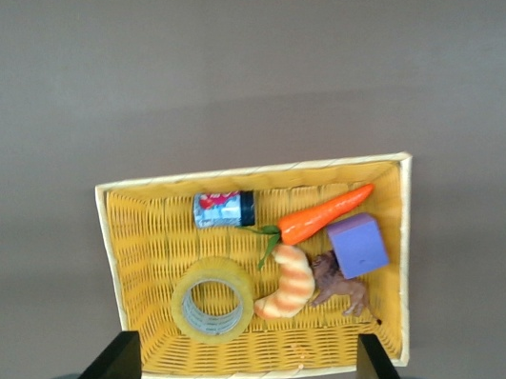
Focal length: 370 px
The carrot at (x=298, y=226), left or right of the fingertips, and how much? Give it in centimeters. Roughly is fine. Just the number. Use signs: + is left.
-4
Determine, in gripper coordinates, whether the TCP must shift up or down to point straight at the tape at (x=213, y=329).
down
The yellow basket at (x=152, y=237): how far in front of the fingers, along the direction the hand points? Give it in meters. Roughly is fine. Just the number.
0.36
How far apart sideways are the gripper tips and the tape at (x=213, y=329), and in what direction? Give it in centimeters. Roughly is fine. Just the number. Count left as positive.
+7
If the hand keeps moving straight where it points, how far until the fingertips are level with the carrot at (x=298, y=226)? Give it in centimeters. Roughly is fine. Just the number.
33
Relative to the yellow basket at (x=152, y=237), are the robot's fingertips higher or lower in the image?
lower
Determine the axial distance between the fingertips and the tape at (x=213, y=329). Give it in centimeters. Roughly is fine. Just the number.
33
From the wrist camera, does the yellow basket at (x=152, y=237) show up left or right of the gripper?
left
